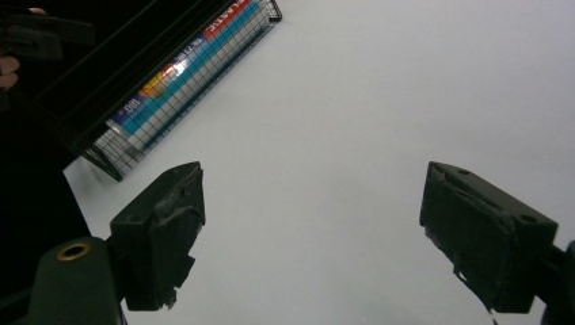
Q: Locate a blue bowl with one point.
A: I can't answer that: there isn't a blue bowl in the photo.
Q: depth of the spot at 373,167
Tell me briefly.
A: Relative to the camera, the spot at 373,167 sits at a depth of 0.242 metres.
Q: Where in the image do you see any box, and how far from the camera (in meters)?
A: 183,64, 0.420 metres
